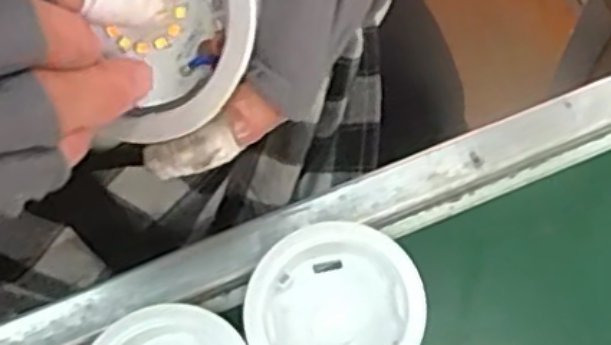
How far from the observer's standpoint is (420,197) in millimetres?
370

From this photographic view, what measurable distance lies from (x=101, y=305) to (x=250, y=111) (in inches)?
6.66

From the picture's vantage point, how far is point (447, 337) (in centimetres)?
35.1

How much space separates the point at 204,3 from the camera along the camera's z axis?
0.23 metres

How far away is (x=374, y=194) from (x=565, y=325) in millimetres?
102

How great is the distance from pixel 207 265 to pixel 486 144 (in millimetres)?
137

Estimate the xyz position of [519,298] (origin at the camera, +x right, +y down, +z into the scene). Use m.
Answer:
(0.095, 0.056, 0.359)

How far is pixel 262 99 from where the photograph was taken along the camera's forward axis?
226 millimetres

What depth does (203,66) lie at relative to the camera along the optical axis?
23.3cm

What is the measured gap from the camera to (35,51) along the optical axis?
172mm

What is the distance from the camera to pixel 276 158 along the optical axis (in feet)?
1.51

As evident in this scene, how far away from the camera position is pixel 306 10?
22.5 cm

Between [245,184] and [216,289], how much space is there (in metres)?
0.11

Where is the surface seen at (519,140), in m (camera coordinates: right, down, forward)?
(0.101, -0.015, 0.375)

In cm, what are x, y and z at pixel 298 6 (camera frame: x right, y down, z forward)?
(-0.2, -4.6, 22.4)

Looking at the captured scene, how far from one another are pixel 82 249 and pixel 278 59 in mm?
219

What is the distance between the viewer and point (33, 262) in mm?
404
